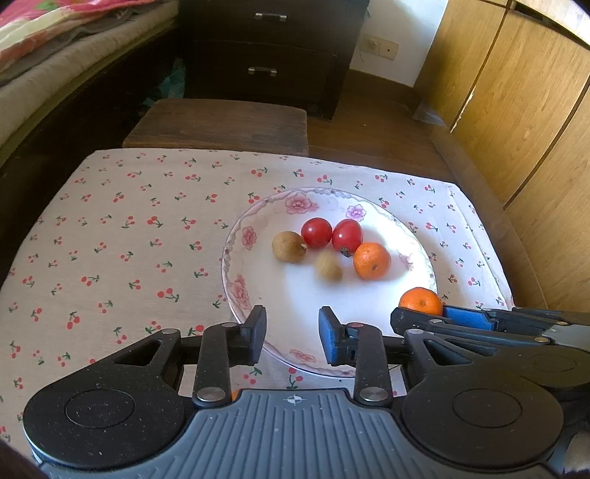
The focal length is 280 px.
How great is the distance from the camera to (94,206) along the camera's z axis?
0.253 meters

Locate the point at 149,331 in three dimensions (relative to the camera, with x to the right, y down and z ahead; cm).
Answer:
(-11.5, 6.5, 19.1)

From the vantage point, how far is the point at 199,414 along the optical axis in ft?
0.173

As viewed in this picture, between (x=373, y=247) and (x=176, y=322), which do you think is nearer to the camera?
(x=176, y=322)

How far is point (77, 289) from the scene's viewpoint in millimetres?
192

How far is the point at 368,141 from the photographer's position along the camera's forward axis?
2.992 ft

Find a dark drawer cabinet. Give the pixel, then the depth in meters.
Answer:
(265,48), 0.697 meters

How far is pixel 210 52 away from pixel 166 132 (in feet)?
1.874

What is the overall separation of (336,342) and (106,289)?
20.7 cm

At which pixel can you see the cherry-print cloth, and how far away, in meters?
(110, 239), 0.232 meters

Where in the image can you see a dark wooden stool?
(221,125)

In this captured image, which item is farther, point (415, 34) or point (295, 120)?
point (415, 34)

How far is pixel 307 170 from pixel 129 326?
0.266 m

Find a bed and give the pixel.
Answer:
[55, 55]

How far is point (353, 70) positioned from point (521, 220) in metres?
0.981

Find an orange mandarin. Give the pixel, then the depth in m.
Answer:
[371, 260], 0.233 m

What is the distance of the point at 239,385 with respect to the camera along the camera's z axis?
183 millimetres

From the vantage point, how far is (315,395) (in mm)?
61

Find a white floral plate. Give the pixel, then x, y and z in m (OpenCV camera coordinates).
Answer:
[254,235], at (-0.035, -0.012, 0.243)

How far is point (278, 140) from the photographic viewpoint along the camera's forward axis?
1.240 ft

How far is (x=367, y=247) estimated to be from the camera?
0.236 metres

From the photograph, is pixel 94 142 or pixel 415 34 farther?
pixel 415 34

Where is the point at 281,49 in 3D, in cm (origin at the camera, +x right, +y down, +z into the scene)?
(-3.9, -63.0, 70.4)
